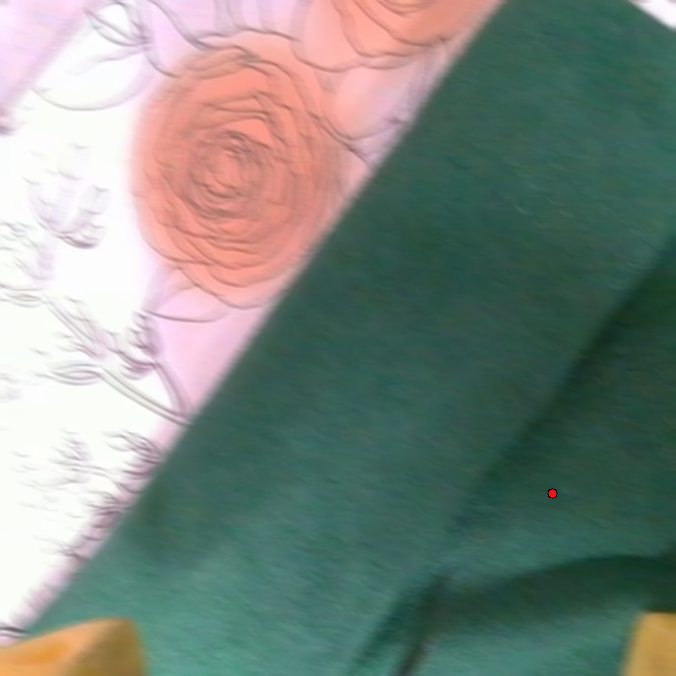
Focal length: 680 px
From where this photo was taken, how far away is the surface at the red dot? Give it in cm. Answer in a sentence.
I'd say 9.0 centimetres.

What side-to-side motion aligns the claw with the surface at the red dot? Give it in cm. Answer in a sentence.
It comes to 2.1 centimetres to the right.

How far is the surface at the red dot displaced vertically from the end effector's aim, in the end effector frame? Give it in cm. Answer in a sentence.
Move 2.1 centimetres up.

